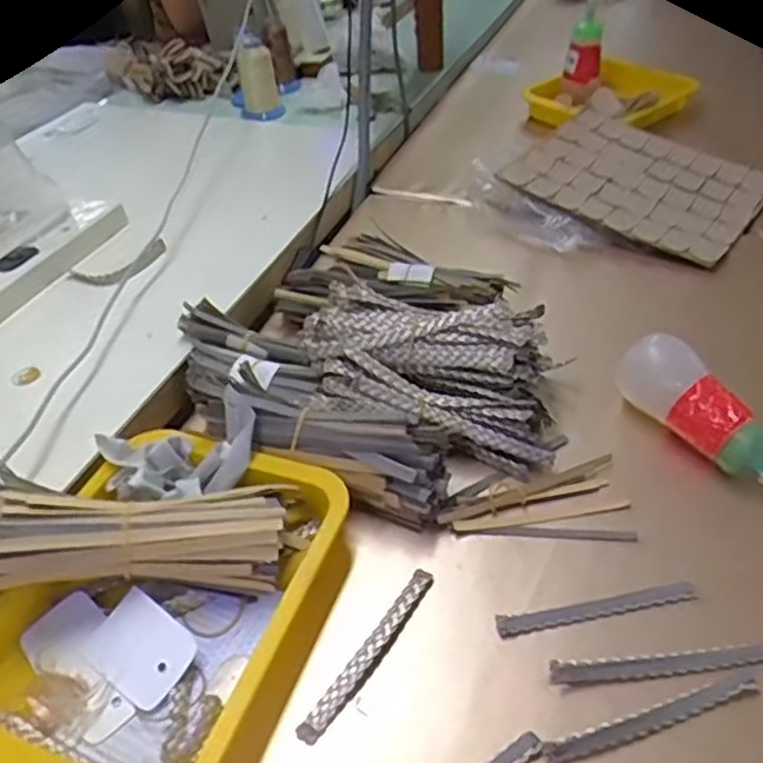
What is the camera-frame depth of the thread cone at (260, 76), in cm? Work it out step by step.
Edges: (247, 31), (265, 121)
True span parallel to the image plane ≈ 14.3 cm
Span in pixels = sqrt((265 - 247)^2 + (121 - 31)^2) = 92 px
Focal length ≈ 720 px
Depth = focal length * true span / span in pixels = 720 * 14.3 / 92 = 111.9 cm
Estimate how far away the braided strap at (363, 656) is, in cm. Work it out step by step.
Edges: (431, 574), (303, 741)
True span parallel to the image plane ≈ 14.0 cm
Span in pixels = sqrt((431 - 303)^2 + (741 - 574)^2) = 210 px
Depth = focal length * true span / span in pixels = 720 * 14.0 / 210 = 48.0 cm
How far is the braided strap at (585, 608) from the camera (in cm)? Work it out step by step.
Edges: (496, 628), (695, 591)
True span parallel to the image plane ≈ 13.9 cm
Span in pixels = sqrt((695 - 496)^2 + (628 - 591)^2) = 202 px
Depth = focal length * true span / span in pixels = 720 * 13.9 / 202 = 49.5 cm
